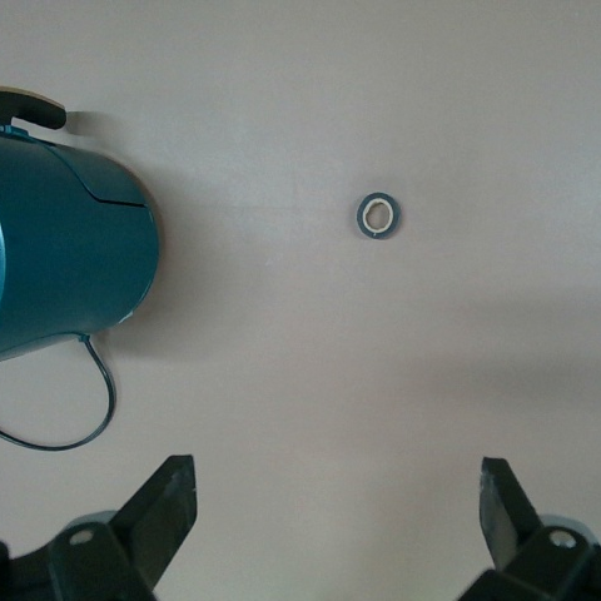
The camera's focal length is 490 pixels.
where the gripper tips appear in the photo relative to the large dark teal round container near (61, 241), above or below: Below
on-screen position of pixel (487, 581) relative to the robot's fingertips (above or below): Below
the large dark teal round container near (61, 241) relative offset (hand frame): Left 259 mm, then up 96 mm, then forward 267 mm
